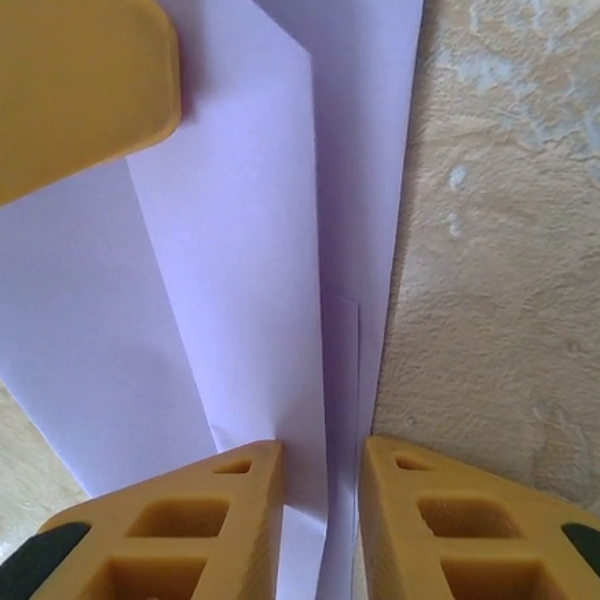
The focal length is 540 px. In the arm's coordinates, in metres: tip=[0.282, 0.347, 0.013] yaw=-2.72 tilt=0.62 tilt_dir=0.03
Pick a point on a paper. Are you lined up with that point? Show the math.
Paper: at (213, 236)
Spot straight below the gripper: (329, 459)
Offset right in the image: about -0.020 m
Offset up in the image: about 0.039 m
Image right, in the arm's axes = (cos(yaw), sin(yaw)) = (cos(-2.72), sin(-2.72)) = (-0.912, -0.409)
Image up, in the arm's axes = (-sin(yaw), cos(yaw)) = (0.409, -0.912)
Move = offset right * image right + offset up * image up = -0.020 * (-0.912, -0.409) + 0.039 * (0.409, -0.912) = (0.034, -0.027) m
New position = tip + move = (0.282, 0.347) + (0.034, -0.027) = (0.316, 0.320) m
Length of the move = sqrt(0.034^2 + (-0.027)^2) = 0.043 m
Lined up (within 0.02 m)? 0.043 >= 0.02, so no
